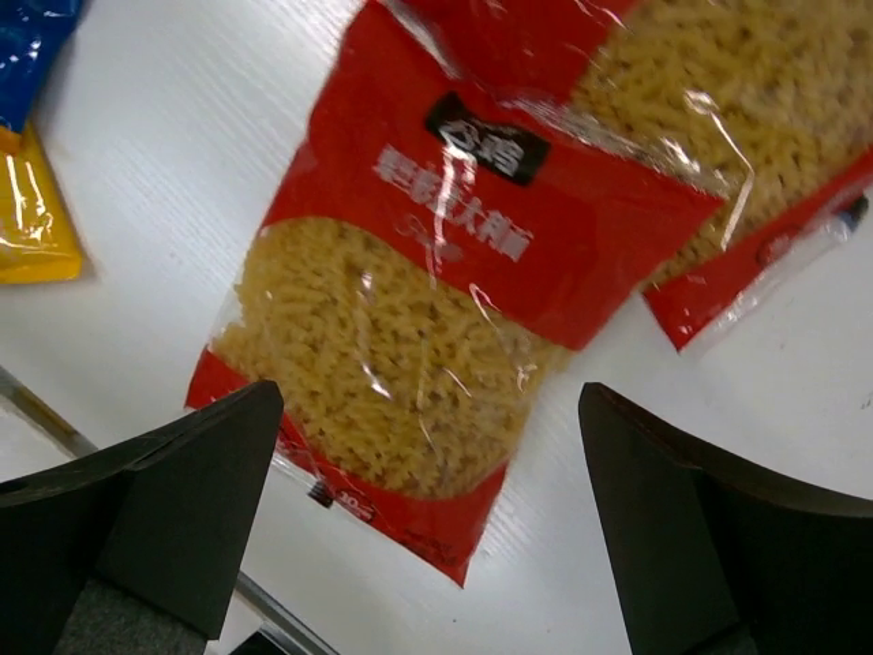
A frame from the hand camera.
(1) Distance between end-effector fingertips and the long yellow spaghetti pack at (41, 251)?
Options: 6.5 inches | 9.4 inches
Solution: 9.4 inches
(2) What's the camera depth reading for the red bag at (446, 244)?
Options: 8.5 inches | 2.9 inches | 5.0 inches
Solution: 8.5 inches
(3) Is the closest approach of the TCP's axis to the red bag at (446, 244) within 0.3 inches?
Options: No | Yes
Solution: No
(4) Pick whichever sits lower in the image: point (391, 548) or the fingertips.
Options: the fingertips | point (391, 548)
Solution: point (391, 548)
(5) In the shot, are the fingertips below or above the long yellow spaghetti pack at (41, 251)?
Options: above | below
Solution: below
